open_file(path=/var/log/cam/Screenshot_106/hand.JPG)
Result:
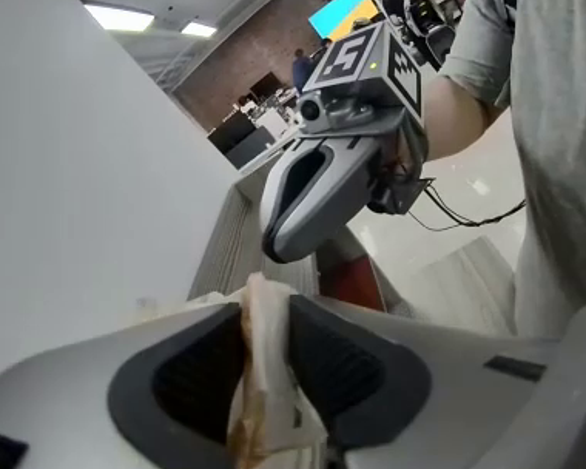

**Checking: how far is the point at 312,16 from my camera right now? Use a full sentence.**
The range from the camera to the point at 312,16 is 314cm.

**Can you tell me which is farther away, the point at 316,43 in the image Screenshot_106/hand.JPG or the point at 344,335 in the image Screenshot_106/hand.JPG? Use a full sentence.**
As for the point at 316,43 in the image Screenshot_106/hand.JPG and the point at 344,335 in the image Screenshot_106/hand.JPG, the farther away is the point at 316,43 in the image Screenshot_106/hand.JPG.

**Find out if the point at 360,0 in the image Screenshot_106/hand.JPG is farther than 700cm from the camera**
No

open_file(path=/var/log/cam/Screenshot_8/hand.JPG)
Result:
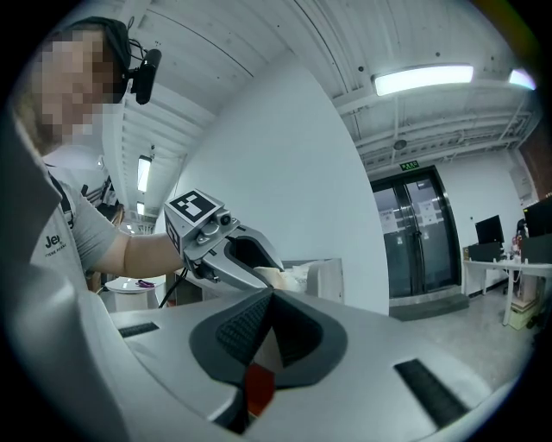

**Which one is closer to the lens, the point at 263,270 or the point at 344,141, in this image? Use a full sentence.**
Between the point at 263,270 and the point at 344,141, the lens is nearest to the point at 263,270.

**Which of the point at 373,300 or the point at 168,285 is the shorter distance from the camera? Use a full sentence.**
Comparing how far the point at 373,300 and the point at 168,285 are from the camera, the nearer is the point at 373,300.

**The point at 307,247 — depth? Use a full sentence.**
The camera is separated from the point at 307,247 by 28cm.

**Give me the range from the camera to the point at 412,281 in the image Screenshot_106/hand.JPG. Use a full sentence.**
Relative to the camera, the point at 412,281 in the image Screenshot_106/hand.JPG sits at a depth of 76cm.

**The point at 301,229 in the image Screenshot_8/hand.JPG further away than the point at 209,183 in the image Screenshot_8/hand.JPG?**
No

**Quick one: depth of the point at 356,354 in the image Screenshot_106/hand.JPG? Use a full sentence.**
The point at 356,354 in the image Screenshot_106/hand.JPG sits 7cm from the camera.

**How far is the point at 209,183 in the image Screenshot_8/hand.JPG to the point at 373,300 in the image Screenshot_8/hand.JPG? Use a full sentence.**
The estimated distance from the point at 373,300 in the image Screenshot_8/hand.JPG to the point at 209,183 in the image Screenshot_8/hand.JPG is 86cm.

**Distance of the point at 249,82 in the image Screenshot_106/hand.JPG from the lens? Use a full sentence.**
Along the camera's viewing axis, the point at 249,82 in the image Screenshot_106/hand.JPG is 396cm out.

